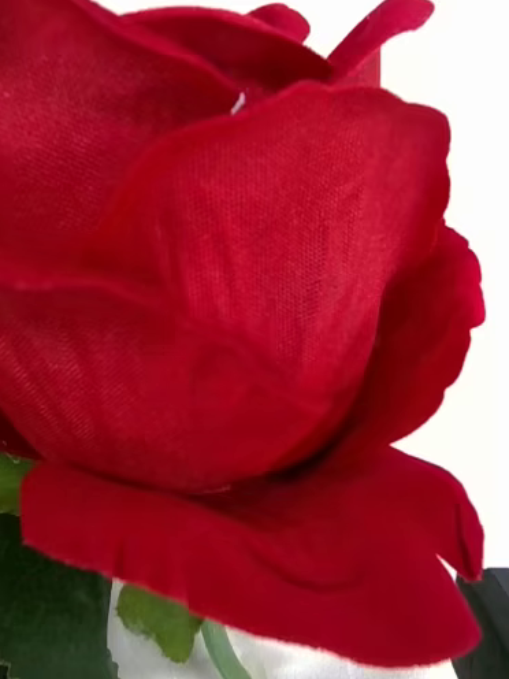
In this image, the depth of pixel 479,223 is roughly 0.11 meters.
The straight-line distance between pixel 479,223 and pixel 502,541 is 0.07 meters.
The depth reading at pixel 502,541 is 0.11 meters.
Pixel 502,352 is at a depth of 0.11 meters.
